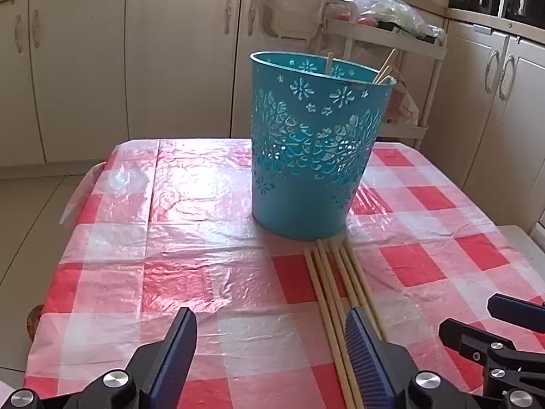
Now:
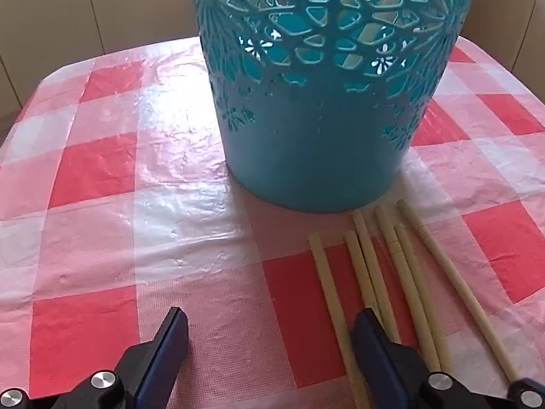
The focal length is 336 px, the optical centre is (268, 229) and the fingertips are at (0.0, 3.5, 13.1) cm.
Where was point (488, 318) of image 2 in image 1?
[387, 290]
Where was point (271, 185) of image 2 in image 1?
[277, 224]
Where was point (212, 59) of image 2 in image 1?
[259, 159]
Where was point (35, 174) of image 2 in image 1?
[133, 202]
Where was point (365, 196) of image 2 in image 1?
[324, 234]
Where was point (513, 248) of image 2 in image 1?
[409, 264]
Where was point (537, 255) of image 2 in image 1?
[426, 269]
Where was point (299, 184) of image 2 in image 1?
[292, 224]
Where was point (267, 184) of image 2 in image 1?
[275, 223]
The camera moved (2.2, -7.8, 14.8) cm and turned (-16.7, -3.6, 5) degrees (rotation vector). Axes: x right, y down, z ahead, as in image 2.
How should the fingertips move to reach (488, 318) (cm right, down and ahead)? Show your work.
In image 1: (387, 290)
Lens distortion: too large to triangulate
Depth: about 12.4 cm
Right of the camera: about 9.9 cm
Down from the camera: about 4.0 cm
From the fingertips = (right, down, depth) - fingertips = (9.9, 4.0, 12.4) - (0.0, 3.5, 13.1) = (9.9, 0.5, -0.7) cm
If I closed now, would that point be between the fingertips? no
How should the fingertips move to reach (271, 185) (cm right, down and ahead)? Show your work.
In image 1: (277, 224)
Lens distortion: small
With the camera's turn undone = (277, 224) rotated by (16.7, 3.6, -5) degrees = (294, 121)
Parallax in y = 121 - 185 = -64 px
Pixels from centre = 121 - 229 = -108 px
Depth = (focal length * move down - pixels from centre * move ahead) / parallax = (336 * (-7.8) - (-108) * 14.8) / (-64) = (-2620.8 - (-1598.4)) / (-64) = -1022.4 / (-64) = 16.0 cm
Right of the camera = (x - centre x) * depth / focal length = (271 - 268) * 16.0 / 336 = 0.1 cm
Down from the camera = (y - centre y) * depth / focal length = (185 - 229) * 16.0 / 336 = -2.1 cm
From the fingertips = (right, down, depth) - fingertips = (0.1, -2.1, 16.0) - (0.0, 3.5, 13.1) = (0.1, -5.6, 2.9) cm
If I closed now, would that point be between the fingertips? no
